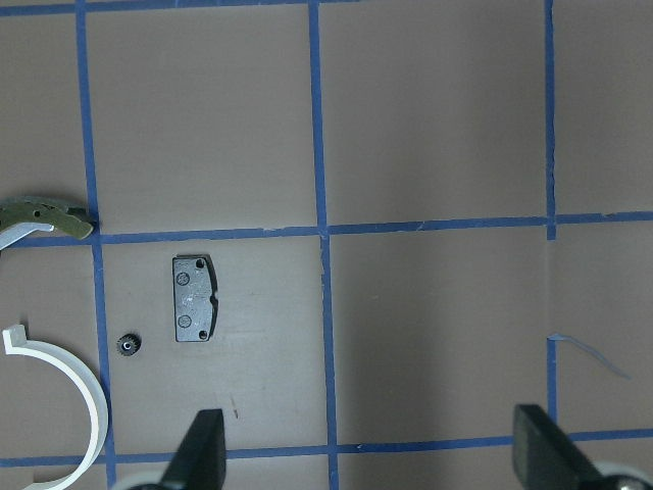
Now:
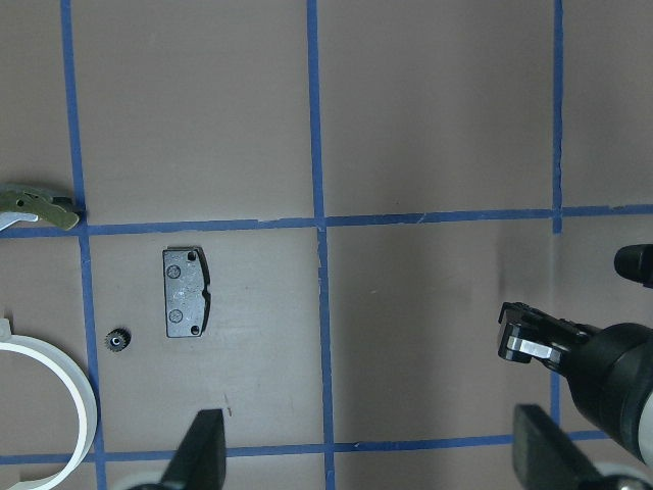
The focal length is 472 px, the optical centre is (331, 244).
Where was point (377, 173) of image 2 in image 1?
[377, 183]
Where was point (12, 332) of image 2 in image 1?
[27, 337]
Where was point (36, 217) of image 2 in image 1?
[51, 227]
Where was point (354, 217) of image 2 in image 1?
[356, 226]
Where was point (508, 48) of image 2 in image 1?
[502, 63]
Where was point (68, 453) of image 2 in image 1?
[80, 455]
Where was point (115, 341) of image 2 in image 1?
[126, 346]
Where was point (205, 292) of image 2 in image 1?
[213, 298]
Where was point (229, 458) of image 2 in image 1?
[232, 459]
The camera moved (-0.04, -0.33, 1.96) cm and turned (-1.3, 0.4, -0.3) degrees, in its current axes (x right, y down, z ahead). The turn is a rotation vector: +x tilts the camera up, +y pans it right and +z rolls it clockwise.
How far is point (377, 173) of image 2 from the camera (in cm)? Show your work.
In image 1: (377, 183)
Lens distortion: small
Corrected for the turn = (377, 183) rotated by (1.3, -0.4, 0.3) degrees = (374, 172)
Parallax in x = 374 − 377 = -3 px, too small to triangulate
Estimated depth ≈ 47.7 cm
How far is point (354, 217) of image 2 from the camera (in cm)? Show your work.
In image 1: (356, 226)
Lens distortion: small
Corrected for the turn = (356, 226) rotated by (1.3, -0.4, 0.3) degrees = (353, 215)
Parallax in y = 215 − 217 = -2 px, too small to triangulate
Estimated depth ≈ 48.0 cm
